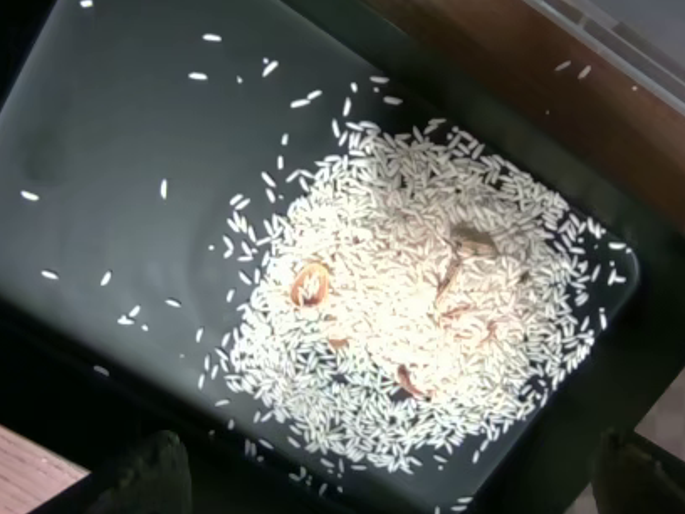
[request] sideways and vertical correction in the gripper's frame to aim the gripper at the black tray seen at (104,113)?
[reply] 0.106 metres left; 0.034 metres up
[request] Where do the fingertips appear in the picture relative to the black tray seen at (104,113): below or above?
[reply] below
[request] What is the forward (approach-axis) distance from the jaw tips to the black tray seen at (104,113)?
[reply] 0.137 metres
